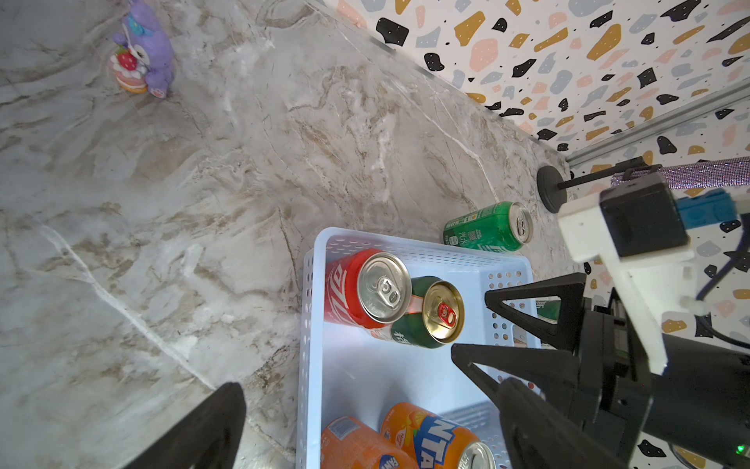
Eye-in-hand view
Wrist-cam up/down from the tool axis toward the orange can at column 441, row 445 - Down
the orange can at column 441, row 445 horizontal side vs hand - Right
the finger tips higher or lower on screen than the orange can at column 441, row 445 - Higher
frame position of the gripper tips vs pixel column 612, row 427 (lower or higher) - Higher
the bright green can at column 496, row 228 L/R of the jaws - Right
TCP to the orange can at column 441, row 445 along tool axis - 0.075 metres
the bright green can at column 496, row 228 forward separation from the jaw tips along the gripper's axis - 0.250 metres
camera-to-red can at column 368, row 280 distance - 0.212 metres
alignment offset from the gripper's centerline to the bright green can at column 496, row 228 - Right: 0.163 metres; down: 0.049 metres
